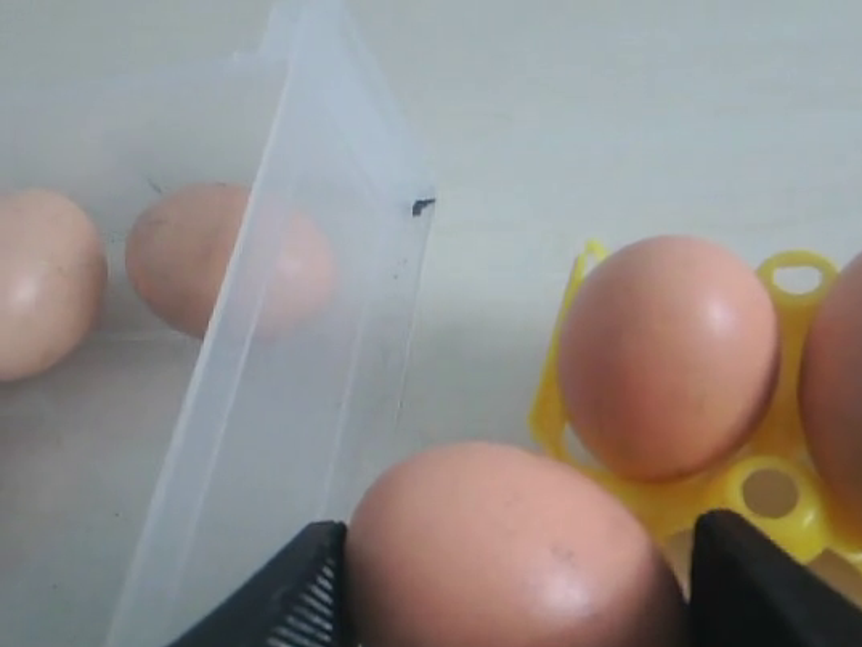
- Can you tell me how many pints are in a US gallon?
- There are 8 pints in a US gallon.
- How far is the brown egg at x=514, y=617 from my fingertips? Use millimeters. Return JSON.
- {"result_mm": 24}
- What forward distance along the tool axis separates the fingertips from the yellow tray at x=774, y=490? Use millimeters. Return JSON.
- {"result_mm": 21}
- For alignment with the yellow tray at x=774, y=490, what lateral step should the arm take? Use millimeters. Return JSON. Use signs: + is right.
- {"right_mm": 45}
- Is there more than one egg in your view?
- Yes, there are several.
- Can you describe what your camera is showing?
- A brown egg sits between dark gripper fingers, with more eggs in a translucent plastic container on the left and in a yellow holder on the right.
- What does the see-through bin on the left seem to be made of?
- It seems to be made of translucent plastic.
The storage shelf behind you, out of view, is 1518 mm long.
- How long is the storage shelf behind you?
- 1518 mm
